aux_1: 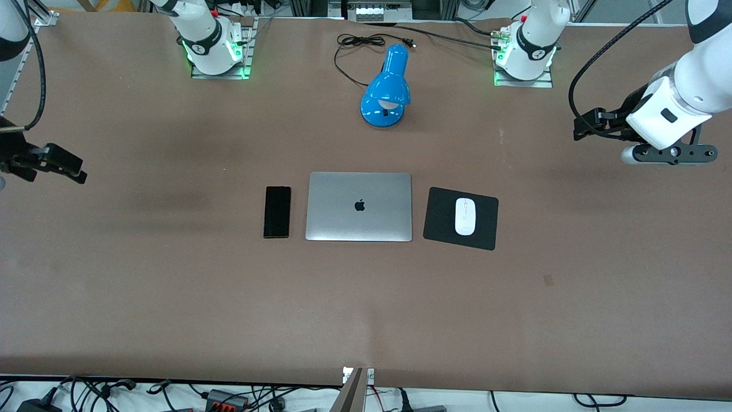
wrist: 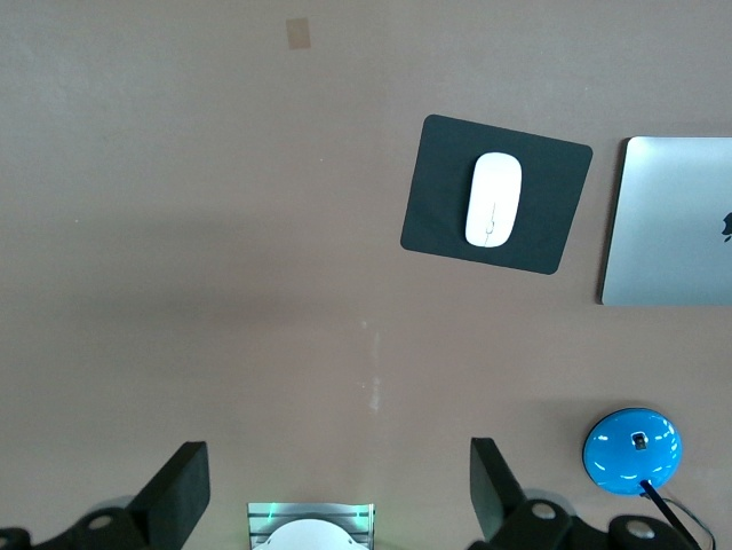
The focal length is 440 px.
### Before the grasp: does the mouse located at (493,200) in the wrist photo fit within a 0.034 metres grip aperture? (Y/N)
N

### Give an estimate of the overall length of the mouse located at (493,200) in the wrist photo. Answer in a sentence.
Taking its longest dimension, the mouse located at (493,200) in the wrist photo measures about 0.113 metres.

